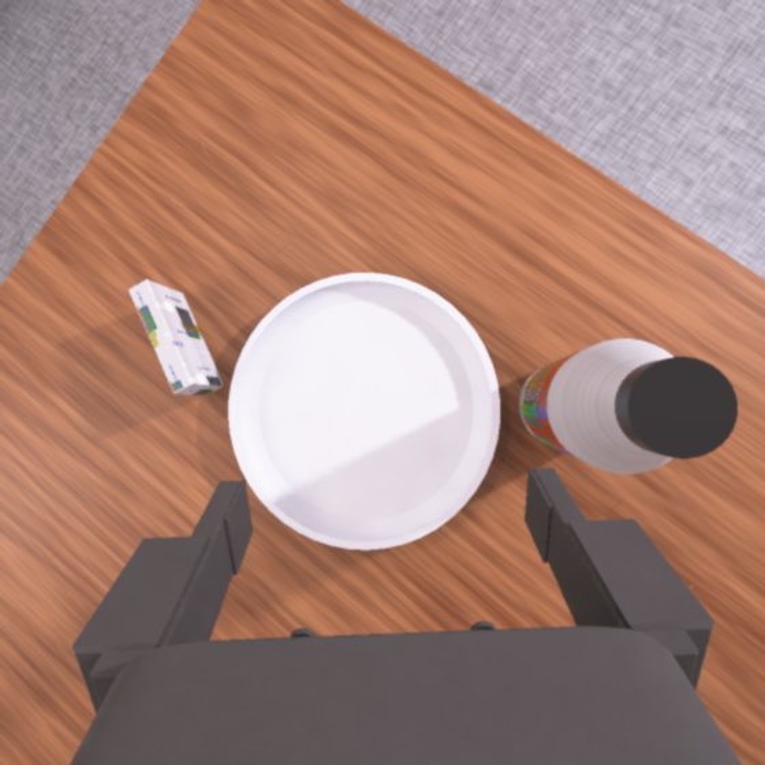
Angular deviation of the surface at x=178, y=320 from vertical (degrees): 0
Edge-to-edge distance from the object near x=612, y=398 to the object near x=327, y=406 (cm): 1.3
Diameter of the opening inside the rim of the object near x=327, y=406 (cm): 16.6
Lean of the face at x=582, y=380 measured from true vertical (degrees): 22
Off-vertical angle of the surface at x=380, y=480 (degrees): 90
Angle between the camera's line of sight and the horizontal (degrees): 81
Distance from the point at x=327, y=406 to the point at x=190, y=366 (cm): 9.0
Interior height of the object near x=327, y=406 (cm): 1.2
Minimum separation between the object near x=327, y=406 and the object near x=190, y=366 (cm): 1.2
